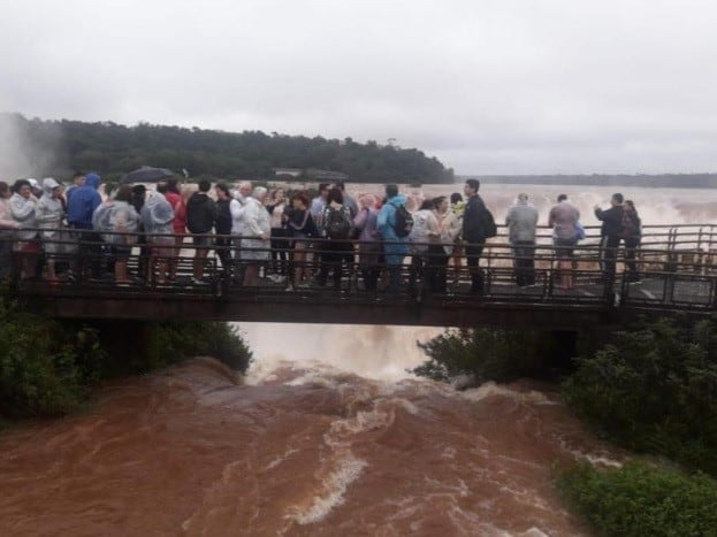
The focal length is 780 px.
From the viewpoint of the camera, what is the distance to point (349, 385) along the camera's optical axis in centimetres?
1312

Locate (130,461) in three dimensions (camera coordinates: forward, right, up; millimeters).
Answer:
(8906, -2586, -2194)

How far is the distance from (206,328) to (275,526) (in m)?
8.24

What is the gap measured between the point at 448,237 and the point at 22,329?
19.3 feet

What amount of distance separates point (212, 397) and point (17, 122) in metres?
59.7

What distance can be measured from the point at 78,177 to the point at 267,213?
2845mm

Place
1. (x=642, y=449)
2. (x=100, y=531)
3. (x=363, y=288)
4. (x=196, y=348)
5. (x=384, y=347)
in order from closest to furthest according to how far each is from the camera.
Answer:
1. (x=100, y=531)
2. (x=642, y=449)
3. (x=363, y=288)
4. (x=196, y=348)
5. (x=384, y=347)

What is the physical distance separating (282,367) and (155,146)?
176ft

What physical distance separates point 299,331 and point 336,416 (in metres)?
11.6

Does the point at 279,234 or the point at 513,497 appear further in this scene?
the point at 279,234

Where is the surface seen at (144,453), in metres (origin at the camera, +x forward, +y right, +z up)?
(9.16, -2.50, -2.16)

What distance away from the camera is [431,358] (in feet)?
52.9

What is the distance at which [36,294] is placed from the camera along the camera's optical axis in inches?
418

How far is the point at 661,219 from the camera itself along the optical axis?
43.4m

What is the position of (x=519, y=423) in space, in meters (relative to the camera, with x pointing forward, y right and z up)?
(10.86, 2.23, -2.15)

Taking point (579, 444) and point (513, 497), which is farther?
point (579, 444)

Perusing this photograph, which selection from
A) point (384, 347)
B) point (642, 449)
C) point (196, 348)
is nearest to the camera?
point (642, 449)

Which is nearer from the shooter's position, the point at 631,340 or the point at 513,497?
the point at 513,497

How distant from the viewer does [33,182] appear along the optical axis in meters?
12.1

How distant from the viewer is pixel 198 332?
14.9m

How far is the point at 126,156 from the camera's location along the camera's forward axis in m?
61.1

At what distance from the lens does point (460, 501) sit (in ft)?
26.6

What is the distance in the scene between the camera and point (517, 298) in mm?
10977
